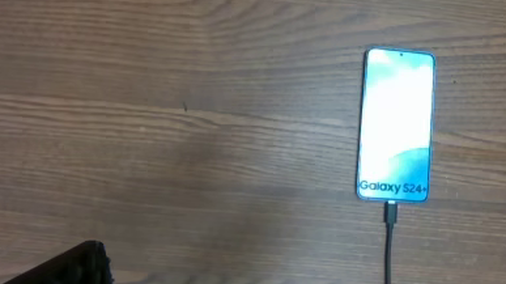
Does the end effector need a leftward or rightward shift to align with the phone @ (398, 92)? right
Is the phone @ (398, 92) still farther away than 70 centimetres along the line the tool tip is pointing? No
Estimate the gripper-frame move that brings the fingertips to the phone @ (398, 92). Right: 8.6 centimetres / down: 10.4 centimetres / forward: 34.2 centimetres
